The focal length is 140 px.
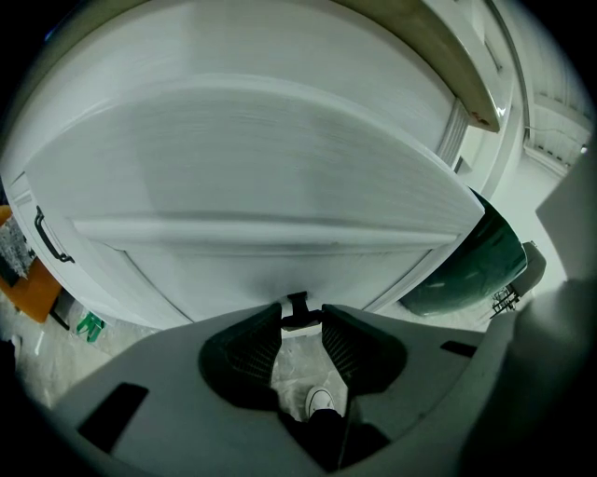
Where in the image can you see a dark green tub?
(476,271)

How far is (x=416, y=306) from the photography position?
26.75 inches

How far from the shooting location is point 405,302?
728 mm
